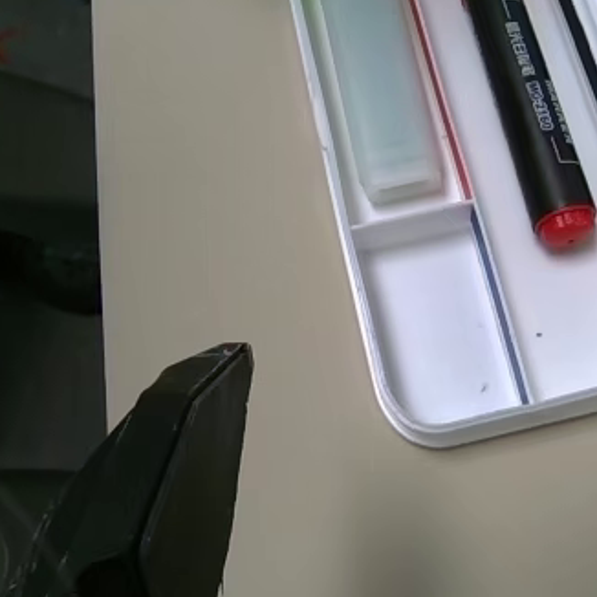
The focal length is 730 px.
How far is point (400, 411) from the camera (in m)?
0.19
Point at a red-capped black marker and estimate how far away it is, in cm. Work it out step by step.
Position in the image: (553, 185)
Opposite edges: (491, 83), (545, 65)
Apparent size = sqrt((545 - 491)**2 + (83 - 65)**2) = 57 px
Actual size ~ 1.7 cm
Depth = focal length * actual size / apparent size = 730 * 1.7 / 57 = 21.8 cm
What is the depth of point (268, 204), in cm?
22.2
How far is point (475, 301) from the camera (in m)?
0.21
